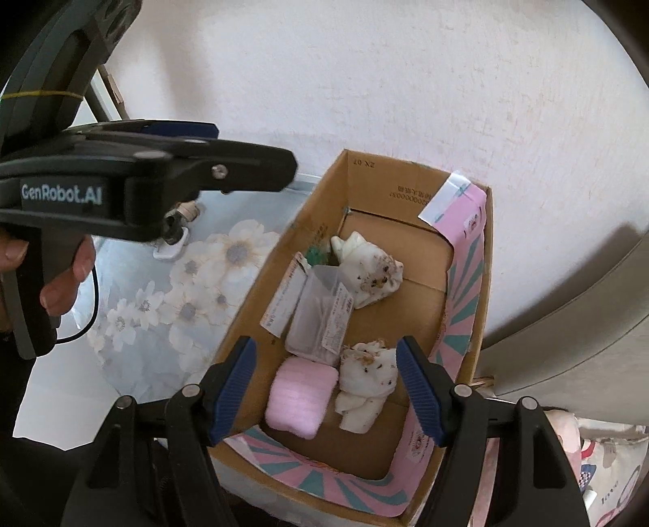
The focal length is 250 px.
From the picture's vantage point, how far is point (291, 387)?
20.2 centimetres

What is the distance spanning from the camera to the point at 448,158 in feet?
0.757

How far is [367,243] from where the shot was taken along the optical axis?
269 millimetres

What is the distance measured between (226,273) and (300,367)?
0.180m

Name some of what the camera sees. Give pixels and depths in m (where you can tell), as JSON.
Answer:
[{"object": "clear plastic case", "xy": [320, 320]}, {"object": "cardboard box", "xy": [336, 170], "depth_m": 0.253}, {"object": "white clip", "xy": [168, 249], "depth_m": 0.355}]

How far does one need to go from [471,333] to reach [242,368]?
159 mm

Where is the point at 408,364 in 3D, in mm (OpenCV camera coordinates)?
(36, 38, 98)

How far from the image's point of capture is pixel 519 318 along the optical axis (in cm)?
38.0

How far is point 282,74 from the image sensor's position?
0.217 meters

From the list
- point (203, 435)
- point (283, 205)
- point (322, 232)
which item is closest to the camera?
point (203, 435)

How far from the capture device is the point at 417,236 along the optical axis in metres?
0.307

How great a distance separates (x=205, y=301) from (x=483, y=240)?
33.6cm

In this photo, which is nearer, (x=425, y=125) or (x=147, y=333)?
(x=425, y=125)

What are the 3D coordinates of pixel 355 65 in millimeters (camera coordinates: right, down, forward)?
(31, -210, 180)

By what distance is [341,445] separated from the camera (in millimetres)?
208

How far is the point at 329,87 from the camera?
0.711 feet

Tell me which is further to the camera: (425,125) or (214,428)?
(425,125)

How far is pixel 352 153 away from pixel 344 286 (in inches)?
6.13
